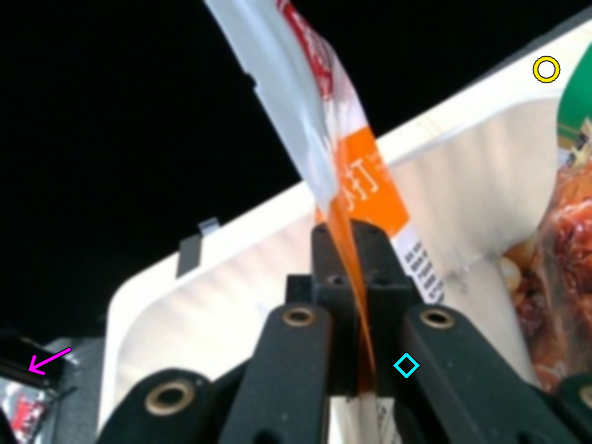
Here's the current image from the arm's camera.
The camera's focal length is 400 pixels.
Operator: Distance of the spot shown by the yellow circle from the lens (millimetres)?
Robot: Looks like 306 millimeters.
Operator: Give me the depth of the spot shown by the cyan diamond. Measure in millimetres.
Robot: 68 millimeters from the camera.
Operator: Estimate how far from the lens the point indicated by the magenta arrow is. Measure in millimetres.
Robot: It's about 1147 millimeters away.
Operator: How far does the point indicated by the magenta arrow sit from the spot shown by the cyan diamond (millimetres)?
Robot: They're about 1382 millimeters apart.
